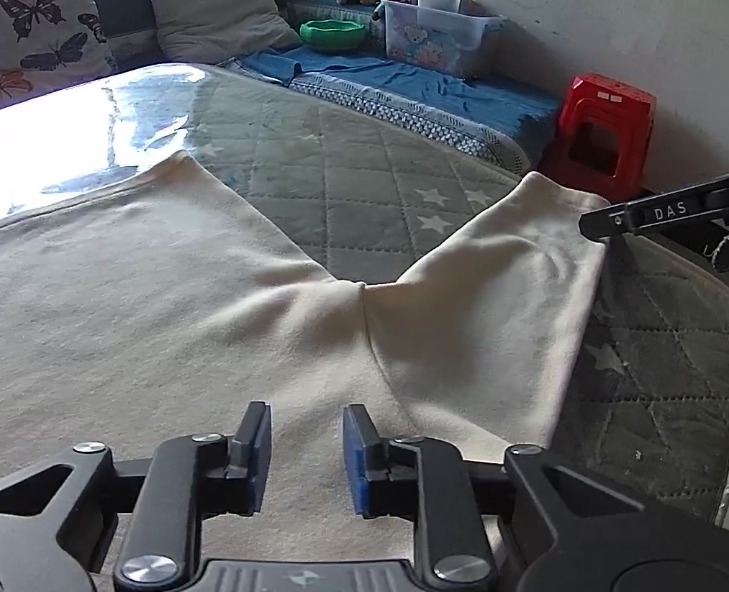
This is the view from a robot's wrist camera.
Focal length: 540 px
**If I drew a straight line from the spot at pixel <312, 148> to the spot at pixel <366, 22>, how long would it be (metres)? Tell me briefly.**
Just about 1.979 m.

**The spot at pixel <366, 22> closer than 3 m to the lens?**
yes

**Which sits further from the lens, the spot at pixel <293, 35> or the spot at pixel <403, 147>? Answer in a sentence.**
The spot at pixel <293, 35> is farther.

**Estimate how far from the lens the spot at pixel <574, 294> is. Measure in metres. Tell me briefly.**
Approximately 0.290 m.

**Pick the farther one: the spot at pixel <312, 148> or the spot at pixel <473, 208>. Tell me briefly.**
Farther: the spot at pixel <312, 148>

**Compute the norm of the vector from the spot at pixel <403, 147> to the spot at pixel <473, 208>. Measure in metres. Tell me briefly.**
About 0.112 m.

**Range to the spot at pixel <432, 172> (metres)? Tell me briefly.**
0.419 m from the camera.

